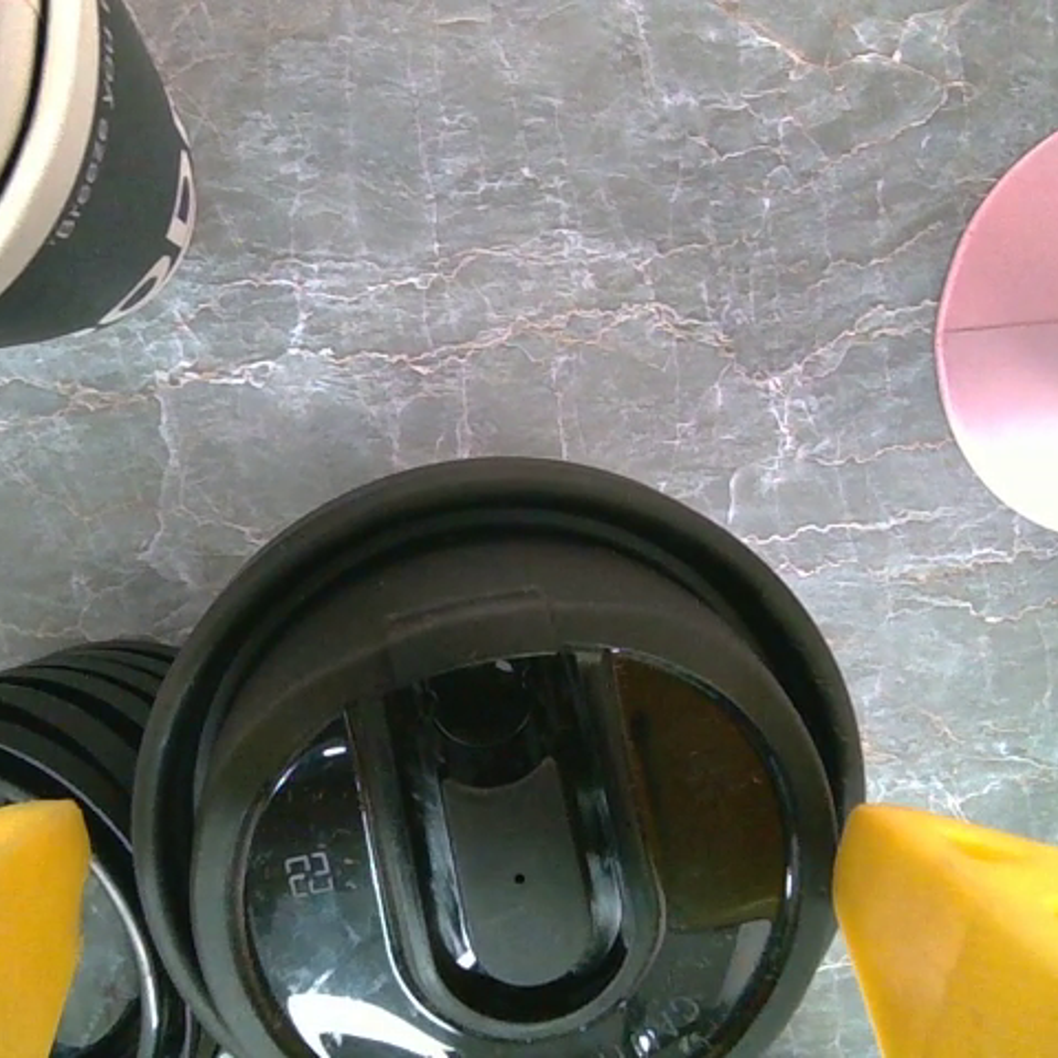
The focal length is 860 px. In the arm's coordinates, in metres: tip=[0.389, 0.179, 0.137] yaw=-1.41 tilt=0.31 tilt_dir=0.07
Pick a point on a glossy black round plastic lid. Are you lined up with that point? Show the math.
Glossy black round plastic lid: at (499, 772)
Where the gripper would land: (466, 846)
Gap right in the image ~ 0.003 m
Gap up in the image ~ 0.010 m
Image right, in the arm's axes = (cos(yaw), sin(yaw)) = (cos(-1.41), sin(-1.41)) = (0.160, -0.987)
Image up, in the arm's axes = (-sin(yaw), cos(yaw)) = (0.987, 0.160)
Move = gap right * image right + gap up * image up = 0.003 * (0.160, -0.987) + 0.010 * (0.987, 0.160) = (0.010, -0.001) m
New position = tip + move = (0.389, 0.179) + (0.010, -0.001) = (0.399, 0.178) m
Distance to move = sqrt(0.010**2 + (-0.001)**2) = 0.010 m
Lined up (within 0.02 m)? 0.010 < 0.02, so yes
